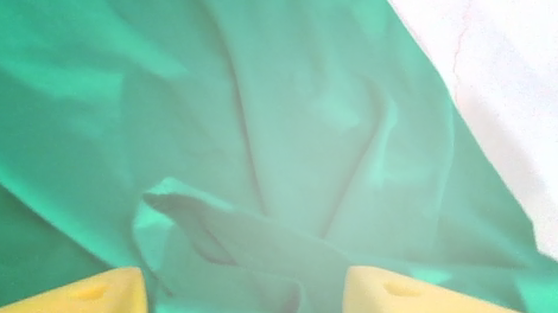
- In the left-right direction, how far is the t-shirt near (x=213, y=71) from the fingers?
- 17 millimetres to the left
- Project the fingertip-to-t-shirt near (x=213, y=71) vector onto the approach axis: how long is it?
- 189 millimetres
